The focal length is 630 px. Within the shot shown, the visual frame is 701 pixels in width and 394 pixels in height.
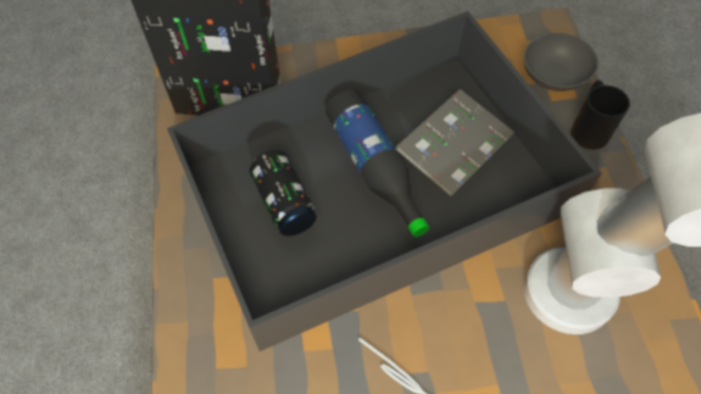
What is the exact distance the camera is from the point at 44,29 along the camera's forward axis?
2.33 meters

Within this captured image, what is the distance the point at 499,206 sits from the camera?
3.754 ft

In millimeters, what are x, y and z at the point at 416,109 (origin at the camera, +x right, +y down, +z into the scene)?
(126, -170, 1253)

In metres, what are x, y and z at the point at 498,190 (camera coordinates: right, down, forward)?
(0.260, -0.010, 1.160)

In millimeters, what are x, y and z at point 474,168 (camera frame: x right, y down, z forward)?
(214, -48, 1132)

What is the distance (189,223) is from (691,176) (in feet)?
2.55

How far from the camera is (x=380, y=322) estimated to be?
3.411ft

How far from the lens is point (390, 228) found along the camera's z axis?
1122 millimetres

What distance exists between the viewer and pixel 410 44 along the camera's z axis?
120.7cm

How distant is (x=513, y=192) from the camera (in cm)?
115.9

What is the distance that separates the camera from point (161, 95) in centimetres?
127.8

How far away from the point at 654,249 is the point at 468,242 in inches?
10.81

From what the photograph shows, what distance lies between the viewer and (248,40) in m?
1.05

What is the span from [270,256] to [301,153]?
22.1 cm

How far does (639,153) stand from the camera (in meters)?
2.04

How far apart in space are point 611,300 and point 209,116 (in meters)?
0.72
